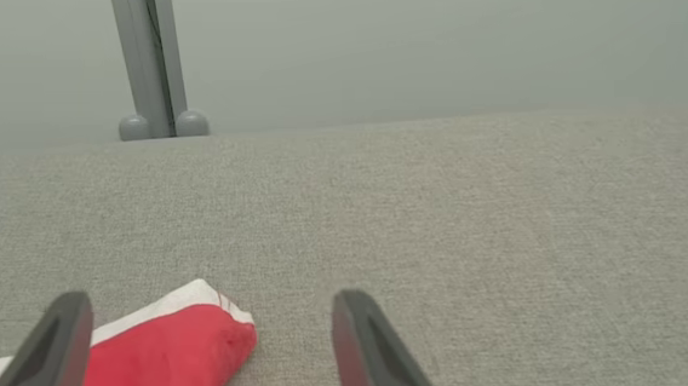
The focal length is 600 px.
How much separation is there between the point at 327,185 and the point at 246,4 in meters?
0.395

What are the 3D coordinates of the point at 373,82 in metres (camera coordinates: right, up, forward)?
(0.030, 0.127, 0.736)

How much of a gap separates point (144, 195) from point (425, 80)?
478 millimetres

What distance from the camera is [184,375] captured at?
0.178m

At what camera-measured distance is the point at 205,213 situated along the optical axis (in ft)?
1.023

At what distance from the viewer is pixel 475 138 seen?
406 millimetres

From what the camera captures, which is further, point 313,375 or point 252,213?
point 252,213

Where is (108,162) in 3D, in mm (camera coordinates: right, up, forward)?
(-152, 21, 370)

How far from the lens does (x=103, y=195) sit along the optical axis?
32.8cm

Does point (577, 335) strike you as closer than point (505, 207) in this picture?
Yes

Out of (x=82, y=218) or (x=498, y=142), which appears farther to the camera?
(x=498, y=142)

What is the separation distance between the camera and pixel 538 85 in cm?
76.3

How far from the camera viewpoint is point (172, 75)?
69.8 cm

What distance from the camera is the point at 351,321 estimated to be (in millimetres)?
96

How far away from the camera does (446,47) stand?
72.4 cm

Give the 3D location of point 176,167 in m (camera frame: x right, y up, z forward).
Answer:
(-0.104, 0.017, 0.362)

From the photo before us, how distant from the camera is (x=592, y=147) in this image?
0.394 meters

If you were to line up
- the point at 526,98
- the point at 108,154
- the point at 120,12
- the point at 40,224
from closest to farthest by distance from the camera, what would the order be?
the point at 40,224
the point at 108,154
the point at 120,12
the point at 526,98

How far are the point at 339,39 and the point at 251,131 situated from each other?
147mm

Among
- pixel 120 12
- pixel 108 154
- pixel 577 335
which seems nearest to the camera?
pixel 577 335

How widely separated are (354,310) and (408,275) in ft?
0.588

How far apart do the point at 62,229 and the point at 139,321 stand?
0.384 feet

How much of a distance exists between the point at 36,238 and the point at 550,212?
26.1cm
